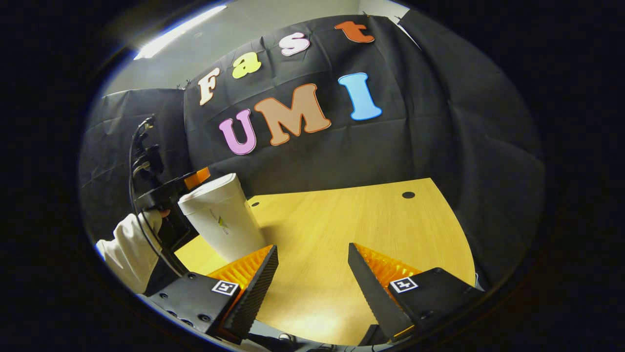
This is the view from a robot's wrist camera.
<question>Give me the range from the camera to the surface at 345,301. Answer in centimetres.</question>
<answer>approx. 24.5 cm</answer>
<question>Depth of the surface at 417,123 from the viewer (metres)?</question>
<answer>approx. 0.566 m</answer>
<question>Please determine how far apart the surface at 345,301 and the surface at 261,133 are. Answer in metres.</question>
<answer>approx. 0.922 m</answer>
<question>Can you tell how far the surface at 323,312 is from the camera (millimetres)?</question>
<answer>approx. 231 mm</answer>
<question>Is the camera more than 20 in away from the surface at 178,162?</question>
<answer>yes</answer>
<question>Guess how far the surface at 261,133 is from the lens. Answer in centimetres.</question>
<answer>approx. 82.8 cm</answer>
